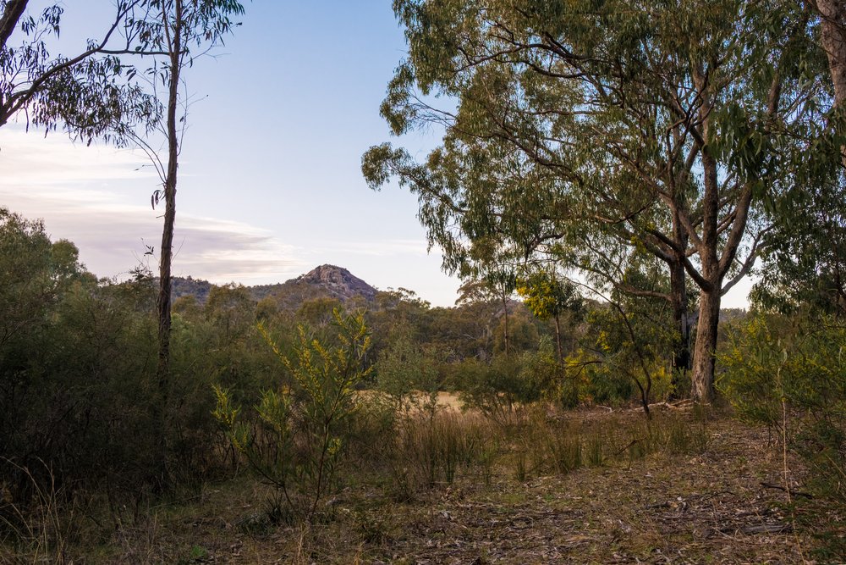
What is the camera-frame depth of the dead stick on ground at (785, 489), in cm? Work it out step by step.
Opposite edges: (759, 483), (814, 497)
Physical size across the line of sight ~ 39.5 cm
Apparent size = sqrt((814 - 759)**2 + (497 - 483)**2) = 57 px
Focal length ~ 670 px
Depth = focal length * physical size / apparent size = 670 * 39.5 / 57 = 464.3 cm
